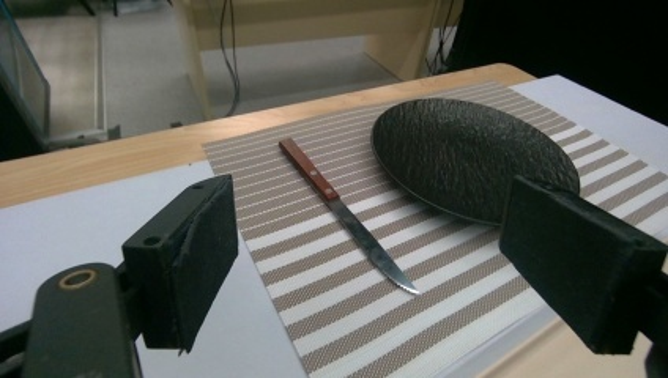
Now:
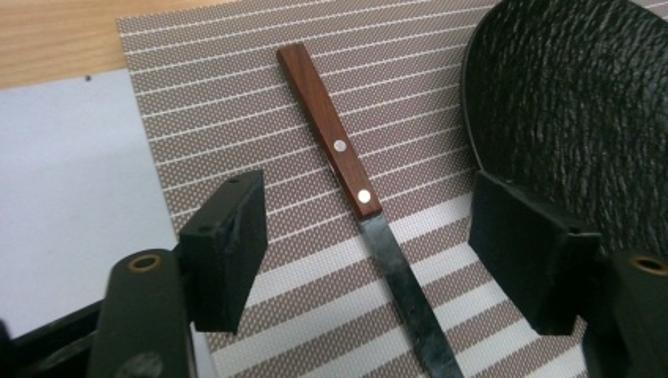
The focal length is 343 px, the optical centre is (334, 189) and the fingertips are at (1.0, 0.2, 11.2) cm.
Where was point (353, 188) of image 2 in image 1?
[322, 188]
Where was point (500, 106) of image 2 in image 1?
[397, 149]
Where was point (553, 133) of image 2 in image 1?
[433, 158]
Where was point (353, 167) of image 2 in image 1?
[322, 180]
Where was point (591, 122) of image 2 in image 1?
[455, 151]
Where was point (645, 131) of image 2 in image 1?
[490, 152]
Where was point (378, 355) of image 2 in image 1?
[346, 261]
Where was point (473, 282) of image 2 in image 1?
[399, 227]
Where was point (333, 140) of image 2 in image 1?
[309, 171]
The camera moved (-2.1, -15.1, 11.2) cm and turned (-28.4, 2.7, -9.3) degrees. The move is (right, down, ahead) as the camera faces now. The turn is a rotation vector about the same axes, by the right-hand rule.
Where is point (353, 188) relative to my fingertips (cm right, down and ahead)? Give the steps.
Same point in image 1: (322, 188)
Lens distortion: small
With the camera's turn undone = (322, 188) rotated by (28.4, -2.7, 9.3) degrees = (318, -1)
Disparity in y = -1 - 188 = -189 px
Pixels from centre = -1 - 189 = -190 px
Depth = (focal length * move down - pixels from centre * move ahead) / disparity = (343 * (-15.1) - (-190) * 11.2) / (-189) = (-5179.3 - (-2128)) / (-189) = -3051.3 / (-189) = 16.1 cm
Right of the camera = (x - centre x) * depth / focal length = (353 - 334) * 16.1 / 343 = 0.9 cm
Down from the camera = (y - centre y) * depth / focal length = (188 - 189) * 16.1 / 343 = 0.0 cm
Offset = (right, down, depth) - fingertips = (0.9, 0.0, 16.1) - (1.0, 0.2, 11.2) = (-0.1, -0.2, 4.9) cm
Between the fingers? no
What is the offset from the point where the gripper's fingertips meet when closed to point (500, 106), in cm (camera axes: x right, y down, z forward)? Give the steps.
Same point in image 1: (397, 149)
Lens distortion: small
With the camera's turn undone = (397, 149) rotated by (28.4, -2.7, 9.3) degrees = (414, -36)
Disparity in y = -36 - 106 = -142 px
Pixels from centre = -36 - 189 = -225 px
Depth = (focal length * move down - pixels from centre * move ahead) / disparity = (343 * (-15.1) - (-225) * 11.2) / (-142) = (-5179.3 - (-2520)) / (-142) = -2659.3 / (-142) = 18.7 cm
Right of the camera = (x - centre x) * depth / focal length = (500 - 334) * 18.7 / 343 = 9.1 cm
Down from the camera = (y - centre y) * depth / focal length = (106 - 189) * 18.7 / 343 = -4.5 cm
Offset = (right, down, depth) - fingertips = (9.1, -4.5, 18.7) - (1.0, 0.2, 11.2) = (8.1, -4.7, 7.5) cm
Between the fingers? no
